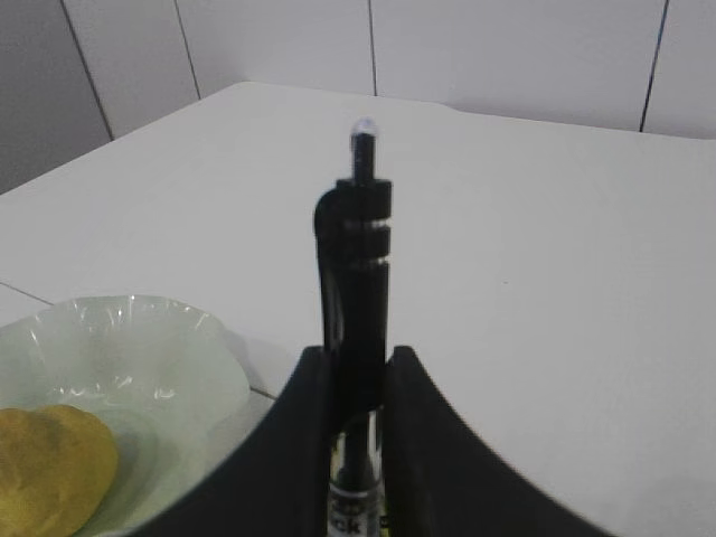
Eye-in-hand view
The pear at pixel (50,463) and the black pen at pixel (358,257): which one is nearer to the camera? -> The black pen.
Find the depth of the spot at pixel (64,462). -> 293mm.
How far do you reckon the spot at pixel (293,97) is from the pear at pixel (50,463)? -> 758mm.
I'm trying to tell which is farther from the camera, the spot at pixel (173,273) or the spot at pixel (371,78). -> The spot at pixel (371,78).
